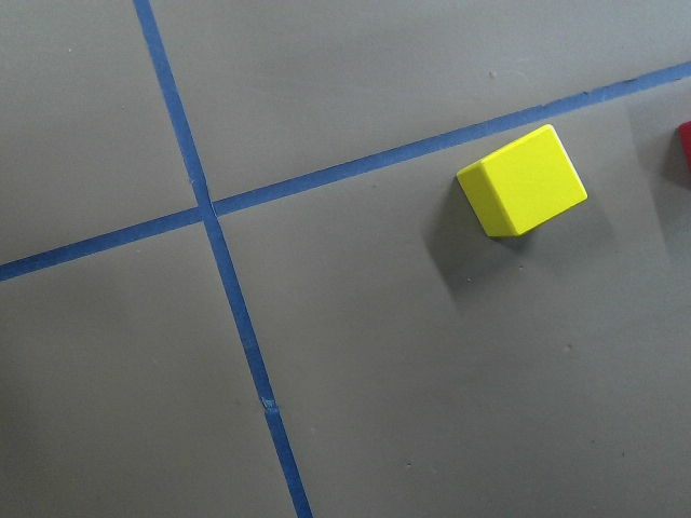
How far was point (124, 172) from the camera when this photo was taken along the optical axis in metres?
0.322

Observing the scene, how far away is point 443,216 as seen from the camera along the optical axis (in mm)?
335

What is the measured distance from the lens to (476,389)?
0.341 m

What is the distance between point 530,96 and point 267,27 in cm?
17.9

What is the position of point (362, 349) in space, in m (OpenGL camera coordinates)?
(0.011, -0.058, -0.335)

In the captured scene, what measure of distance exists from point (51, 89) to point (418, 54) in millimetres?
236

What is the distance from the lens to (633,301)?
34.5 centimetres

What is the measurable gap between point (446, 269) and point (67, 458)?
0.277 metres

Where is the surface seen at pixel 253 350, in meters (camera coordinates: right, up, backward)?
(-0.061, -0.058, -0.331)

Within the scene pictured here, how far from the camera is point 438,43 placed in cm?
33.1

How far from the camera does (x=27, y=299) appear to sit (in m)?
0.320

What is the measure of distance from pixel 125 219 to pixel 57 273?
5.5cm

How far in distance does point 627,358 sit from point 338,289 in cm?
20.6

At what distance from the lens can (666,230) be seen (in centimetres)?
34.5

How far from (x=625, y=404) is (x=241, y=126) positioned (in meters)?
0.322

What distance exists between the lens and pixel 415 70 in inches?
13.01

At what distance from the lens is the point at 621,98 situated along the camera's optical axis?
0.339 m

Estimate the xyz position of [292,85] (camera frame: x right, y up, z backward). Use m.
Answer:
(-0.035, 0.114, -0.326)
